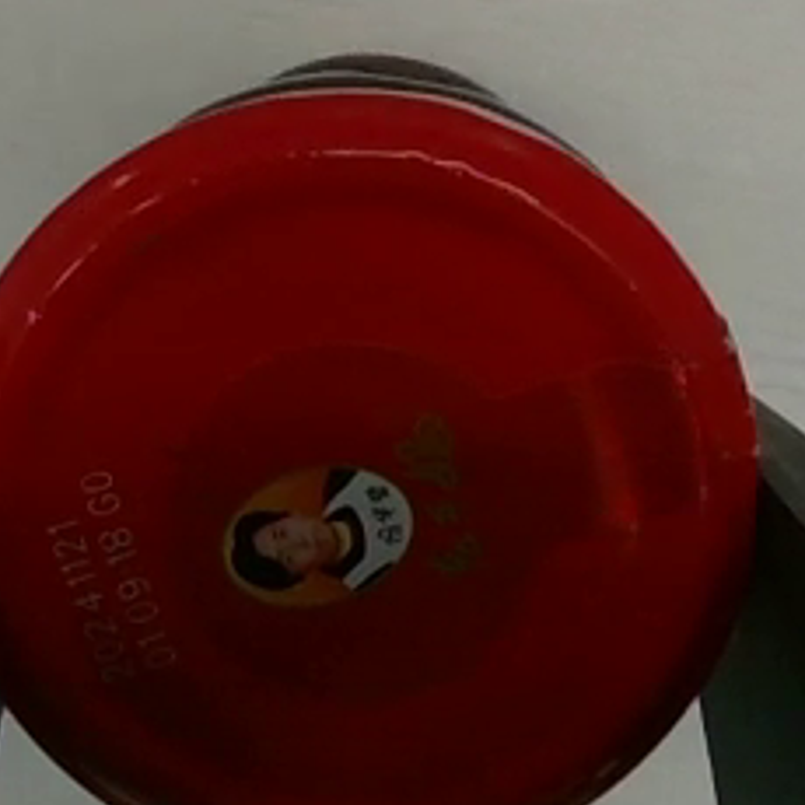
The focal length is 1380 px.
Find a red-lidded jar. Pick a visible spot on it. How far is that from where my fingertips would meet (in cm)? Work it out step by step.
Where the fingertips would meet: pixel (362, 408), depth ≈ 14.9 cm
Red-lidded jar: pixel (344, 463), depth ≈ 10.9 cm
Ahead = object depth - fingertip depth = 10.9 - 14.9 = -4.0 cm
Right of the fingertips ≈ 0.0 cm
Down from the fingertips ≈ 0.0 cm
Straight-line distance = √(ahead² + right² + down²) = √((-4.0)² + 0.0² + 0.0²) = 4.0 cm
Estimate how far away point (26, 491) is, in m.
0.108
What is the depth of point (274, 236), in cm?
10.5
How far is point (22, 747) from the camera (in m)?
0.257
